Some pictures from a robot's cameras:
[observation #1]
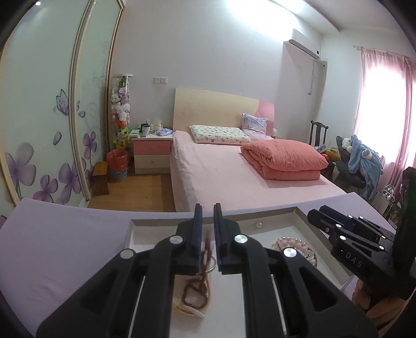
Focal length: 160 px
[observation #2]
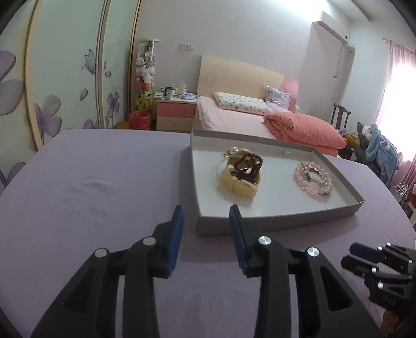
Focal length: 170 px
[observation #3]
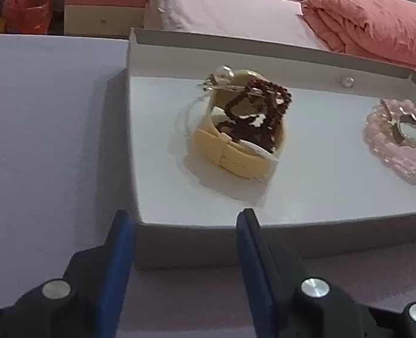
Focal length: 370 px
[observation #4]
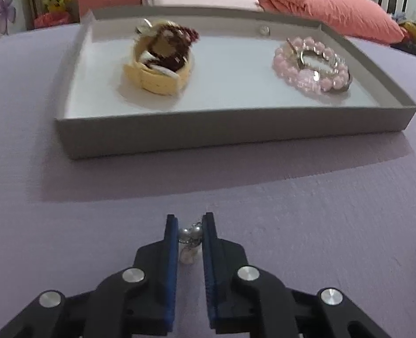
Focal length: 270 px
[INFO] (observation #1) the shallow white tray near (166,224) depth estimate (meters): 0.24
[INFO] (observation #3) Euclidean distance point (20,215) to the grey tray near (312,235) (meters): 0.15
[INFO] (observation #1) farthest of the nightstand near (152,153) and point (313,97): point (313,97)
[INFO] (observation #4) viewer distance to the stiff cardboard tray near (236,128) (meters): 0.18
